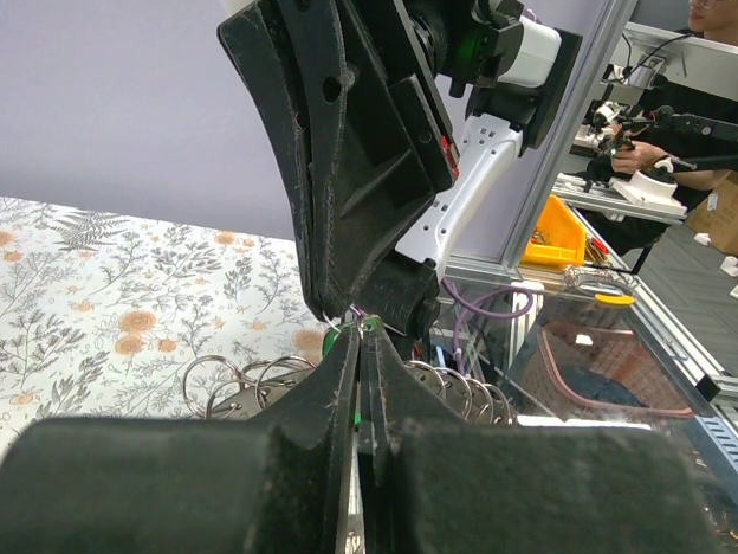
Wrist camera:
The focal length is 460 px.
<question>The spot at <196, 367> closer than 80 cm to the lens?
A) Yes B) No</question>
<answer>A</answer>
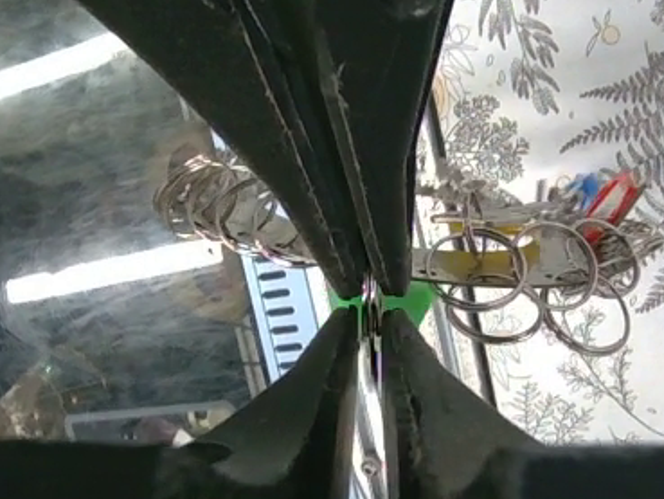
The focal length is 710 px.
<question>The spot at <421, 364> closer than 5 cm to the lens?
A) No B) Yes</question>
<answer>A</answer>
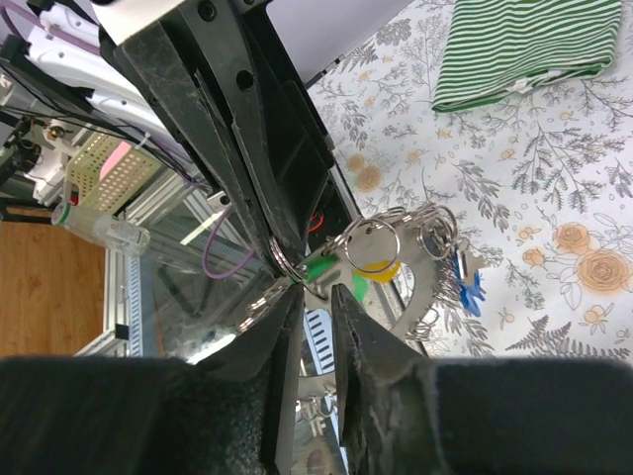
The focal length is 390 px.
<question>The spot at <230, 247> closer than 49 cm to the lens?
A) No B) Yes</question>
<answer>A</answer>
